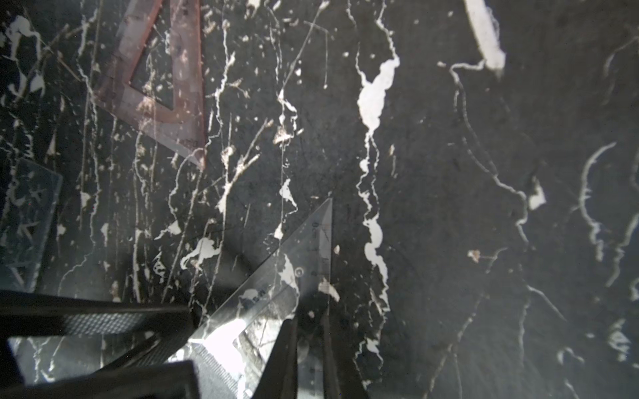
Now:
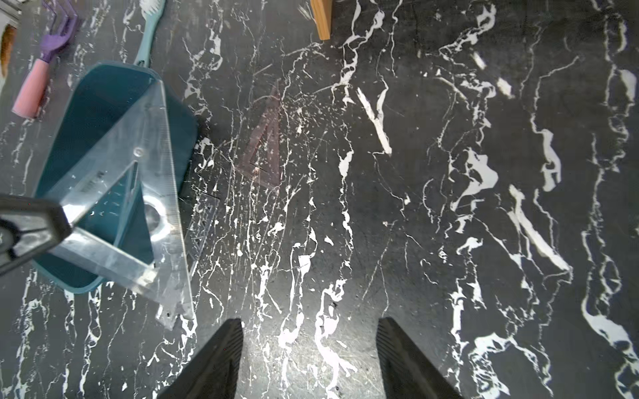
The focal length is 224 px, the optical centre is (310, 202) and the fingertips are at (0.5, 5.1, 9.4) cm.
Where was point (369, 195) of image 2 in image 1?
[437, 179]
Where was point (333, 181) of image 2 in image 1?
[342, 141]
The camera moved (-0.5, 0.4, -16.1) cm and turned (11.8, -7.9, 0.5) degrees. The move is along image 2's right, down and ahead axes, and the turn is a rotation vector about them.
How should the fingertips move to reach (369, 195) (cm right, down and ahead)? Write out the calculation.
In image 1: (437, 179)
Lens distortion: small
With the camera's turn undone = (437, 179) rotated by (-11.8, 7.9, -0.5) degrees = (482, 224)
Shift in x = 482 - 369 = 113 px
Pixels from centre = 482 - 310 = 172 px
Depth = (focal length * move right - pixels from centre * move ahead) / shift = (224 * (-0.5) - 172 * (-16.1)) / 113 = (-112 - (-2769.2)) / 113 = 2657.2 / 113 = 23.5 cm
Right of the camera = (x - centre x) * depth / focal length = (369 - 310) * 23.5 / 224 = 6.2 cm
Down from the camera = (y - centre y) * depth / focal length = (195 - 202) * 23.5 / 224 = -0.7 cm
From the fingertips = (right, down, depth) - fingertips = (6.2, -0.7, 23.5) - (0.5, 5.1, 9.4) = (5.7, -5.8, 14.1) cm
Between the fingers? no
